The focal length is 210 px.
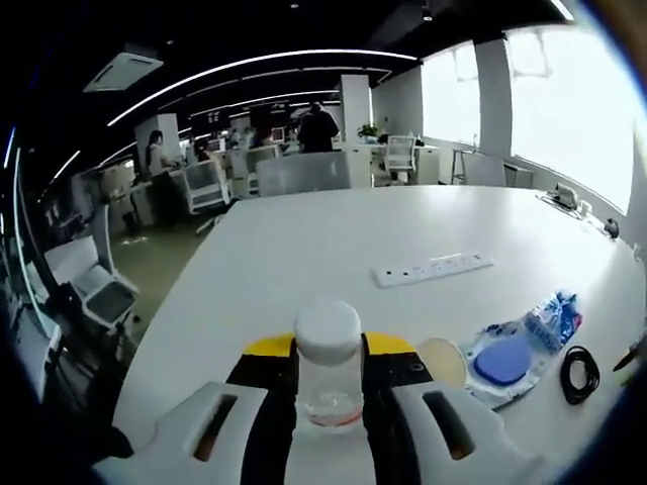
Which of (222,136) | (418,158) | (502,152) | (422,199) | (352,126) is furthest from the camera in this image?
(352,126)

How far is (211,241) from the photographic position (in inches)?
21.94

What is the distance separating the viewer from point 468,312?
0.936ft

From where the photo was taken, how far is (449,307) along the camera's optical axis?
0.303 m

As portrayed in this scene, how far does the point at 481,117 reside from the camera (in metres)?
2.103

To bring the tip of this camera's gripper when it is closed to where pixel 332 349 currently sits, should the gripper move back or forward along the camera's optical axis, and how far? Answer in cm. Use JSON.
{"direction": "back", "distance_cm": 4.3}

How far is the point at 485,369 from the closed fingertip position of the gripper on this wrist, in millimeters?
234

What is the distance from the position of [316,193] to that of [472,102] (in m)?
3.219

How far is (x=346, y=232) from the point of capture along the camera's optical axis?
55.1 centimetres

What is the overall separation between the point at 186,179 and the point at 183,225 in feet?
3.741

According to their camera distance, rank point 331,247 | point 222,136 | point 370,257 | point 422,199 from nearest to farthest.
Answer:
point 370,257 < point 331,247 < point 422,199 < point 222,136

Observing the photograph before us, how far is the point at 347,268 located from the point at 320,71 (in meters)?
5.658

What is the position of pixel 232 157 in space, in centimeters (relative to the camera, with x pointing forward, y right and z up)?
(250.2, -131.3, 111.1)

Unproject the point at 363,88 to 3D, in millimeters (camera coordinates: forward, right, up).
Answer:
(4517, 875, 3960)

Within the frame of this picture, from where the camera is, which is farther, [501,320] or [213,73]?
[213,73]

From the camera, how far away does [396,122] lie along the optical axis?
4.736m

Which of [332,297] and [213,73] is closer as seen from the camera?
[332,297]

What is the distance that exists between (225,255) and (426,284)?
45.8 centimetres

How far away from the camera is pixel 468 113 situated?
237.2cm

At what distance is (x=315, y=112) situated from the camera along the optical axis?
2.191m

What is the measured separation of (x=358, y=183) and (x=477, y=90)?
97.53 inches

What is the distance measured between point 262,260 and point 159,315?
267 millimetres

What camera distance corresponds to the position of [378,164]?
3.266 metres

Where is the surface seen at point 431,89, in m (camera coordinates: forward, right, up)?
(3.129, 2.024, 3.011)

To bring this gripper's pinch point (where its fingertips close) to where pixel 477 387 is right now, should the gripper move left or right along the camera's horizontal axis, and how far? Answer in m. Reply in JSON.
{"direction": "right", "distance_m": 0.173}

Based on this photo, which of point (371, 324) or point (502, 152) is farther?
point (502, 152)

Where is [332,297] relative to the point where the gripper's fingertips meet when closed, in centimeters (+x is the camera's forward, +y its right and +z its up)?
(23.0, 0.6, -4.7)
